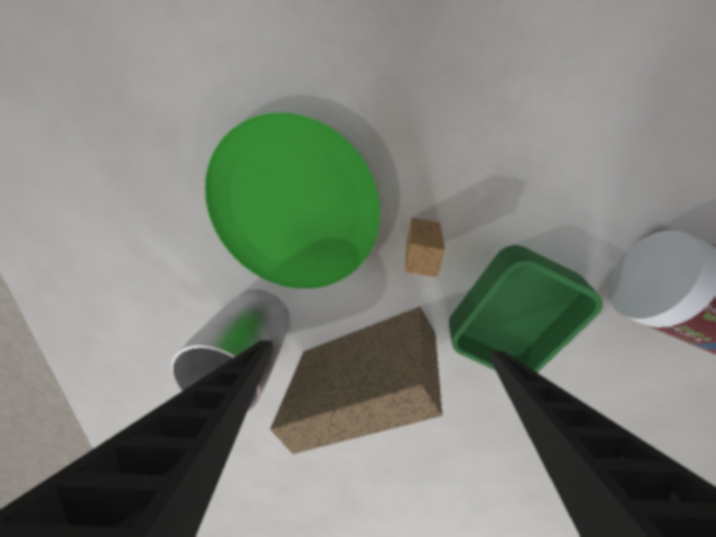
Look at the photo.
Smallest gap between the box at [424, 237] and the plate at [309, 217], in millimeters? 25
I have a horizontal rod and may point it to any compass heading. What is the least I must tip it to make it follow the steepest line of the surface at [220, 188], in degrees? 28
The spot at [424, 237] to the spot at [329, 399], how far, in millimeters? 152
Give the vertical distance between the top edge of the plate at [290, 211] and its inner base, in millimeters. 11
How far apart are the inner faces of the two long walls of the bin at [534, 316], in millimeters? 74
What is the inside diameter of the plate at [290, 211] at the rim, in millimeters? 149
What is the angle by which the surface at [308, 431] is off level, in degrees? 0
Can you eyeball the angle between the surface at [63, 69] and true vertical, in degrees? 90
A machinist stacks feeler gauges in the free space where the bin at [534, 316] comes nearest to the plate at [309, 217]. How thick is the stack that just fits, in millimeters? 98
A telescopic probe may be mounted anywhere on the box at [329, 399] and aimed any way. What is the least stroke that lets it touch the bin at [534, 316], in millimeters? 15
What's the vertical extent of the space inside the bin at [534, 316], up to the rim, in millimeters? 26
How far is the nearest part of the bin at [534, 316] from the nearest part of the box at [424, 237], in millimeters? 49
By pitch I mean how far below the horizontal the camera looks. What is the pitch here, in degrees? 61
